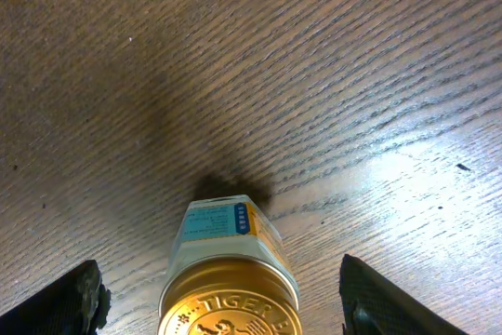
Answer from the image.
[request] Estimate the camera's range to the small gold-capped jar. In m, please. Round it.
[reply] 0.07 metres
